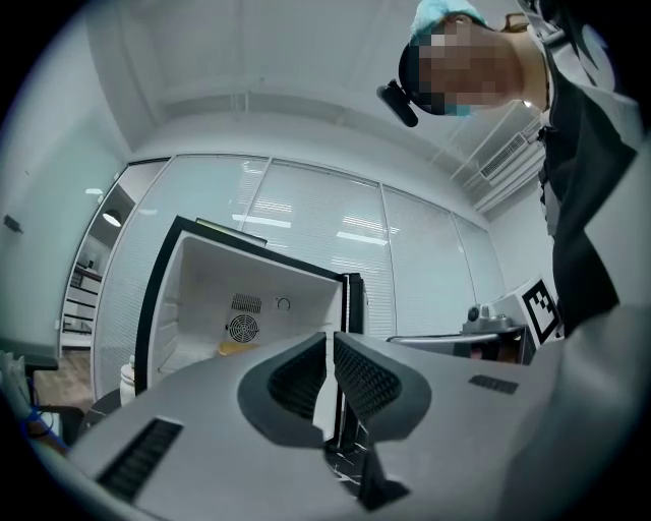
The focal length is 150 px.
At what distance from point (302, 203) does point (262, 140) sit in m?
0.95

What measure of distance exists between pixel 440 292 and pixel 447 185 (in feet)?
5.96

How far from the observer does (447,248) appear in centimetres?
134.6

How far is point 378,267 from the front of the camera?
1.05m

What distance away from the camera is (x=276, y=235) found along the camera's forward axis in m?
0.96

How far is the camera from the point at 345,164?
1401 mm

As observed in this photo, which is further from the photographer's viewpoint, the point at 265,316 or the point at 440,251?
the point at 440,251

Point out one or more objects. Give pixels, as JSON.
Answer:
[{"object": "container", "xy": [239, 348]}]

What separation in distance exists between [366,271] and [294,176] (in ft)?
3.21

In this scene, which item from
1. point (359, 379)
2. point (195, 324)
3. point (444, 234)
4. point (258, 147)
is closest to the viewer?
point (359, 379)

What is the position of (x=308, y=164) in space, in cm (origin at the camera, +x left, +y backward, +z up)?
(18.1, -127.0, 87.8)

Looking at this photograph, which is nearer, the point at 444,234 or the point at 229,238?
the point at 229,238

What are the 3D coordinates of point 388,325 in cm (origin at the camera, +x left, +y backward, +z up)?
(-38.5, -91.3, -42.2)

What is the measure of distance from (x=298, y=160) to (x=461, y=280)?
76.97 inches

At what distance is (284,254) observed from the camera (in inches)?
12.84

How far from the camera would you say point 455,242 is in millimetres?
1425

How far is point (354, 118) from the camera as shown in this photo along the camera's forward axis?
5.349 ft

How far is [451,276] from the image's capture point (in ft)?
4.01
